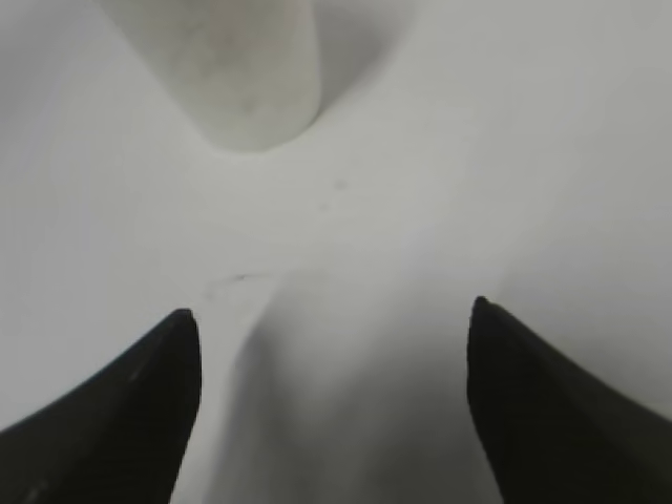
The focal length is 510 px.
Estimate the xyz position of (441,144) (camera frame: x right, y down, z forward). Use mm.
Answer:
(40, -34, 198)

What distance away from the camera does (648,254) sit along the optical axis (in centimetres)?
16.1

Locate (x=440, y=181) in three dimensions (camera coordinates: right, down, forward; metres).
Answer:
(0.037, -0.019, 0.188)

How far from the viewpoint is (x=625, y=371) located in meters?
0.142

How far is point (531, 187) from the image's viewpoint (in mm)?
181

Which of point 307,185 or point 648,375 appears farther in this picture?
point 307,185

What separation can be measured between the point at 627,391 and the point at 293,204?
0.120 metres

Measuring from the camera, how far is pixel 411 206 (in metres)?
0.184

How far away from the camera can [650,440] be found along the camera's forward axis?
68 mm

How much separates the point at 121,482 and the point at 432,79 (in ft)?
0.613

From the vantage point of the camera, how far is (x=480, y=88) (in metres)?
0.211

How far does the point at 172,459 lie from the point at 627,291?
13.3 centimetres

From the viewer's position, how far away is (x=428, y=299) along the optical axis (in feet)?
0.533

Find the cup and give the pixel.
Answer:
(227, 69)

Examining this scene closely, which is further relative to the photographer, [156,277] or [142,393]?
[156,277]

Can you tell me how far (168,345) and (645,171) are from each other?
0.165 m

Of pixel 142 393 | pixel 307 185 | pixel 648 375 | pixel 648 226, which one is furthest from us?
pixel 307 185

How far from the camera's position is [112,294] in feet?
0.588
